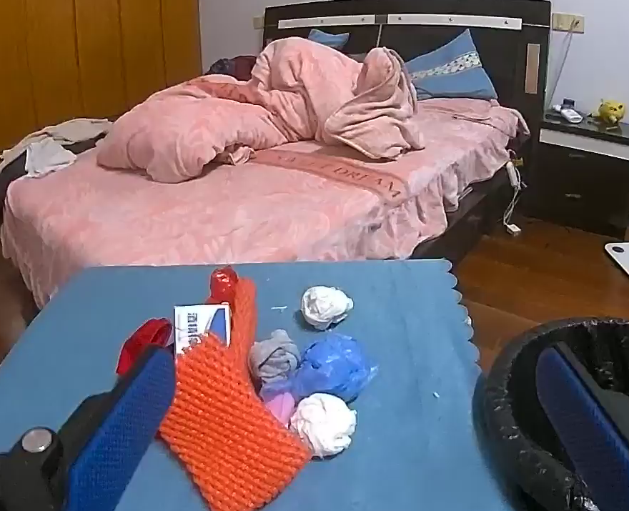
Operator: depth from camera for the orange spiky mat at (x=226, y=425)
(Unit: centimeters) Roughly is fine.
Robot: around 33 centimeters
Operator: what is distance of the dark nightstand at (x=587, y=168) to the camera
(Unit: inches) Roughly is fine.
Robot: around 63 inches
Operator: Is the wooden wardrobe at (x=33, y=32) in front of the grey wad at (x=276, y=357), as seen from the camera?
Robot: no
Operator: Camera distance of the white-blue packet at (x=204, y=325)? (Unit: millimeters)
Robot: around 401 millimeters
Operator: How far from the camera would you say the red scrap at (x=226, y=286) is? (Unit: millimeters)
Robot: around 459 millimeters
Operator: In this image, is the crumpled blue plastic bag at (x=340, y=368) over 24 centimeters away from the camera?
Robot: yes
